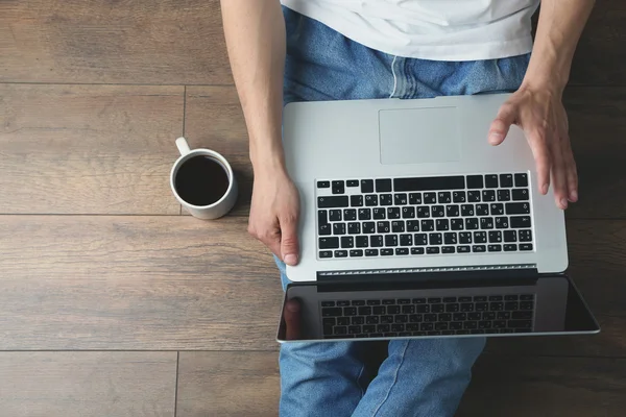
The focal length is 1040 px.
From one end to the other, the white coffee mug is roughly 0.13m.
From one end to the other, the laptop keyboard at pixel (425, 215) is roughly 0.25m.
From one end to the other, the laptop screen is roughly 0.36m.
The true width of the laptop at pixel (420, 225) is 0.32m.
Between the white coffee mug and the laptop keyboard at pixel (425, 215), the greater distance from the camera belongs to the white coffee mug.
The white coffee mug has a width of 0.09m.
